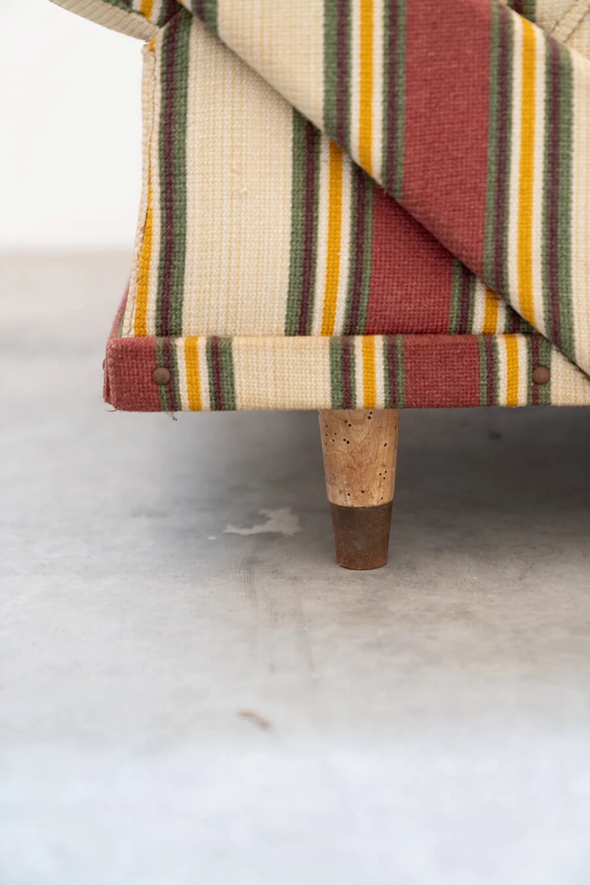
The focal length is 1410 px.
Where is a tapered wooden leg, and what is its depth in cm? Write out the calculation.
Location: (360, 481)
Opposite edges: (358, 410), (362, 568)
Apparent size = √((362 - 358)² + (568 - 410)²) = 158 px
True size ≈ 12.0 cm
Distance = focal length × true size / apparent size = 1410 × 12.0 / 158 = 107.1 cm
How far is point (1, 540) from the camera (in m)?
1.198
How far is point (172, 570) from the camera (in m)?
1.115
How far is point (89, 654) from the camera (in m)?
0.962
